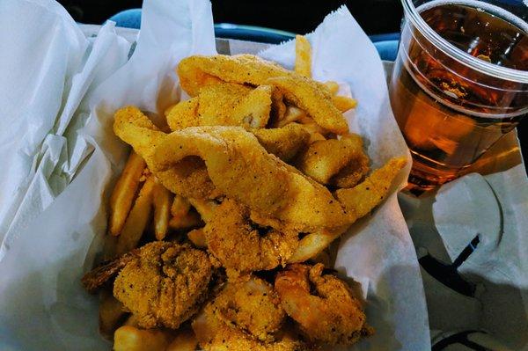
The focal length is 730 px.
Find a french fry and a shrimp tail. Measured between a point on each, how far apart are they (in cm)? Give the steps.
French fry: at (125, 192), depth: about 46.4 cm
Shrimp tail: at (106, 272), depth: about 43.6 cm
Gap across the image: about 4.8 cm
Depth gap = 46.4 - 43.6 = 2.8 cm
Total distance = sqrt(gap across the image^2 + depth gap^2) = sqrt(4.8^2 + 2.8^2) = 5.6 cm
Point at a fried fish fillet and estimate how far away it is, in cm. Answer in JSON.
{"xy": [244, 173], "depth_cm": 40.9}
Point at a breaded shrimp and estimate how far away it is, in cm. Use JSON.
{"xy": [164, 284], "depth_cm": 42.0}
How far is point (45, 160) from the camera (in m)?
0.452
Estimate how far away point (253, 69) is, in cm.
48.0
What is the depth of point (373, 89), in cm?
51.7
